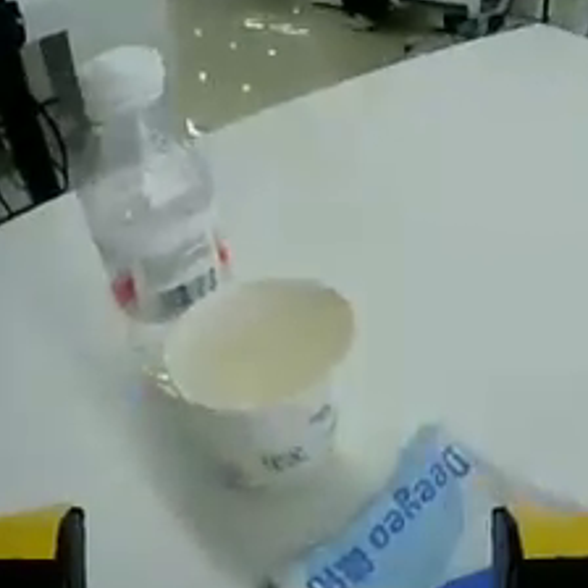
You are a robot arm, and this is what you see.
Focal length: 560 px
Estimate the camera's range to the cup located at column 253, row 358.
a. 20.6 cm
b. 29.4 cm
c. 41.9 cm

a

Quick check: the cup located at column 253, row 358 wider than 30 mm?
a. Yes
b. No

a

